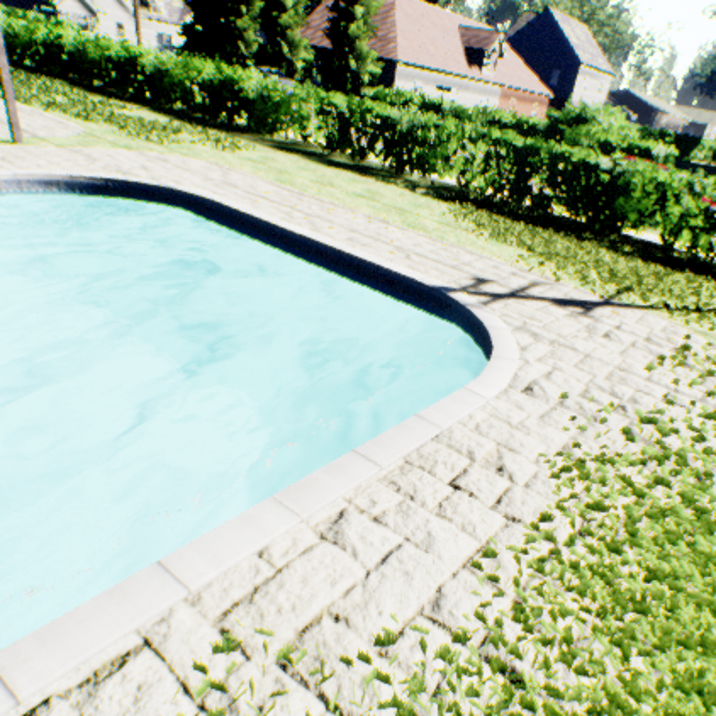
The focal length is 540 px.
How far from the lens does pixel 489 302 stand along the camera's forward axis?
26.5 feet

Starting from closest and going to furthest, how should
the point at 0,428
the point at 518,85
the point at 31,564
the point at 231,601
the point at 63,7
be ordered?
the point at 231,601 → the point at 31,564 → the point at 0,428 → the point at 518,85 → the point at 63,7

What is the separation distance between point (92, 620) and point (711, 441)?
17.9ft

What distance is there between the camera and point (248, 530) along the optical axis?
346 centimetres

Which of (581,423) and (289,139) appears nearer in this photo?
(581,423)

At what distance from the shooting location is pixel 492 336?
6.80 metres

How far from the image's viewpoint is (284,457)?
9.03m

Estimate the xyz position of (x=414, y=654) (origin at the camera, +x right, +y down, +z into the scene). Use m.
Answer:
(0.31, 1.61, 2.76)

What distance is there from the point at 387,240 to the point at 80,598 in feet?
24.6

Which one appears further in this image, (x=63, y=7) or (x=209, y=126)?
(x=63, y=7)

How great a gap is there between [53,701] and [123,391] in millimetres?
8355

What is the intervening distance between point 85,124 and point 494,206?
11894 mm

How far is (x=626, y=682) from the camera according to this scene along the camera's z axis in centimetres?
258

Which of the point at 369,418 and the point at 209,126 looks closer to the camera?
the point at 369,418

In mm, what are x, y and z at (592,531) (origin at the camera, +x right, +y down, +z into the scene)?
(1724, 1275, 3660)

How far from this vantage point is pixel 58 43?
27489 millimetres

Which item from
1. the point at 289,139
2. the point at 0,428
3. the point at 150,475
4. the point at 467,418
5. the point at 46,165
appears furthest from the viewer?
the point at 289,139

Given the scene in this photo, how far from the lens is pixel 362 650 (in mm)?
2694

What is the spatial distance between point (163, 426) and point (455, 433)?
6185 millimetres

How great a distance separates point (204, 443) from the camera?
9.11 metres

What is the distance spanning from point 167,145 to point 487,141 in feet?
28.8

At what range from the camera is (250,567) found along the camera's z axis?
324 cm

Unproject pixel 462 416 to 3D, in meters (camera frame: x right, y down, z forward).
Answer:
(1.00, 0.57, 4.99)
